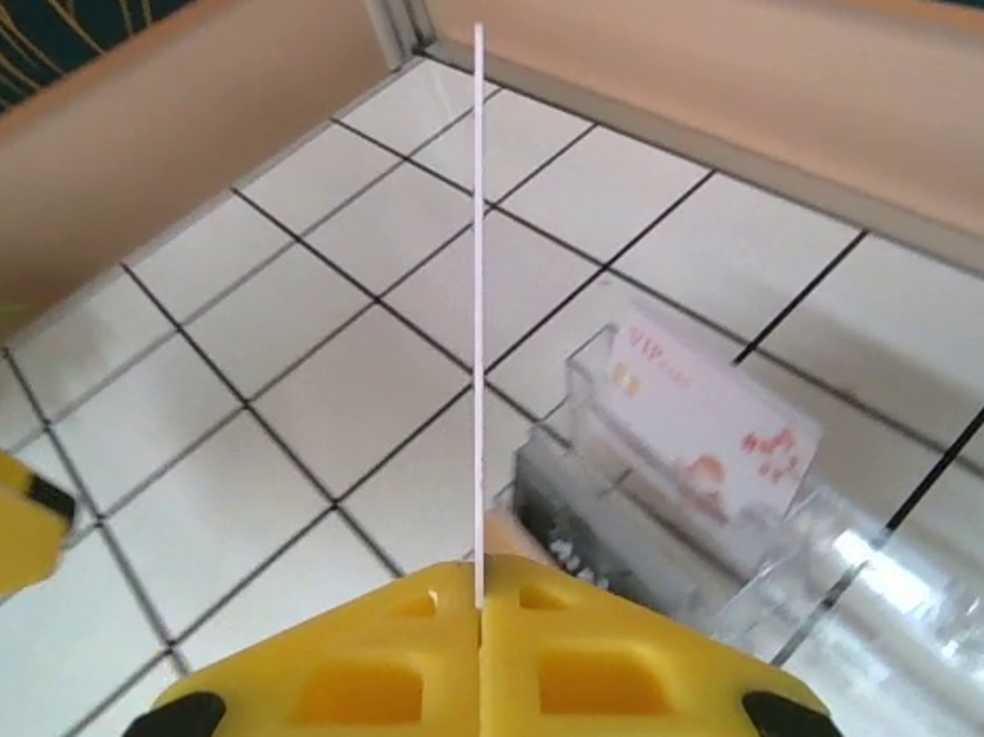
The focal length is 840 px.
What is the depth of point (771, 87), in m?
0.486
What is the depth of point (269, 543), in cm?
41.5
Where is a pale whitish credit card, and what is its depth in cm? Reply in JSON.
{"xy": [731, 448], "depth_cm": 27.4}
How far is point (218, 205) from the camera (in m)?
0.639
